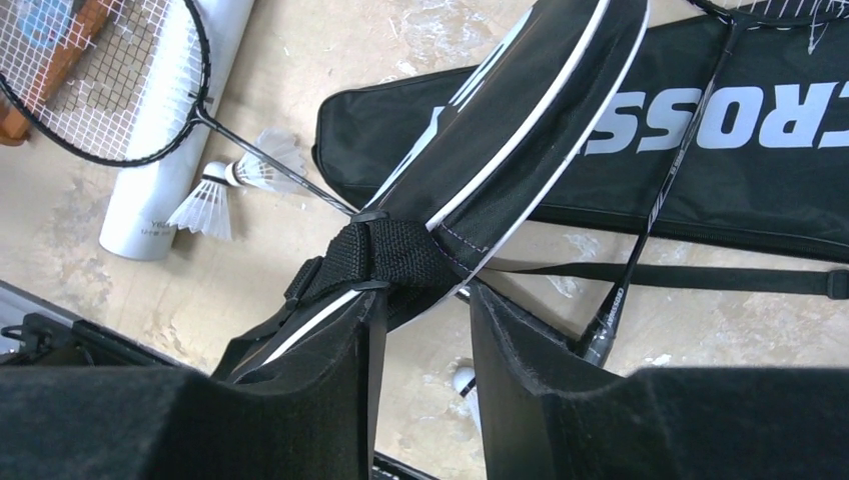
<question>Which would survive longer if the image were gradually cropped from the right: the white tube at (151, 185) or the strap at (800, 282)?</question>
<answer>the white tube</answer>
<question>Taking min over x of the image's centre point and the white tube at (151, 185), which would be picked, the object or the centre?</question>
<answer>the object</answer>
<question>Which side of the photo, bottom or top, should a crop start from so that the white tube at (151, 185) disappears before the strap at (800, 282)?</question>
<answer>top</answer>
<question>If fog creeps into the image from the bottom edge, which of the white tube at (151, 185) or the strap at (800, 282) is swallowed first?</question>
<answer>the strap</answer>
